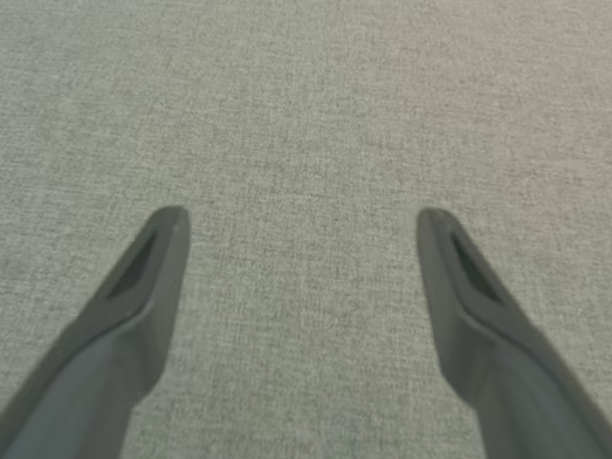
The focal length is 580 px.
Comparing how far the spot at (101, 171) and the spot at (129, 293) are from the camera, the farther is the spot at (101, 171).
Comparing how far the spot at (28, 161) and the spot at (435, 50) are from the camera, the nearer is the spot at (28, 161).
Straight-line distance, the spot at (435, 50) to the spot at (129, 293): 20 cm.
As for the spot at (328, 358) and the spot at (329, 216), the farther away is the spot at (329, 216).
